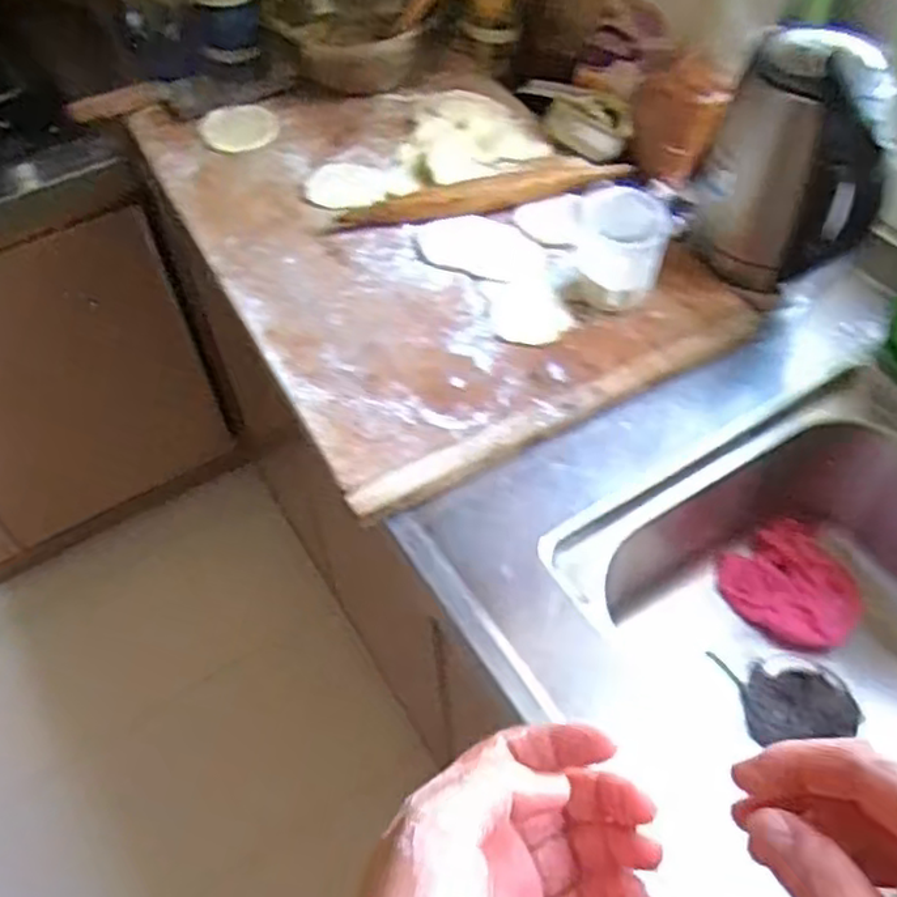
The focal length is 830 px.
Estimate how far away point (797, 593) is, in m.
0.85
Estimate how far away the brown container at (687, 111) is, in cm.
92.2
